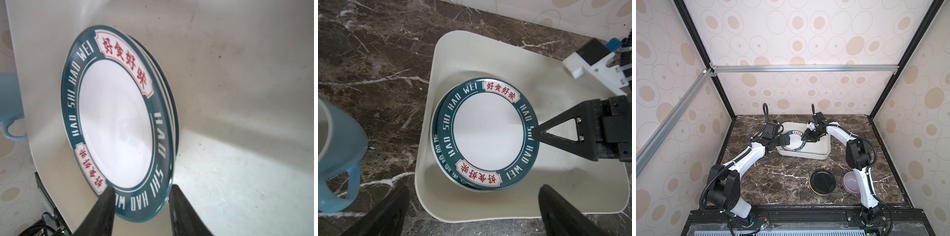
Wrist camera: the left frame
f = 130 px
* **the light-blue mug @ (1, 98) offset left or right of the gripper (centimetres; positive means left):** 21.7
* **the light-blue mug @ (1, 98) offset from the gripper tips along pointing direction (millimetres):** 136
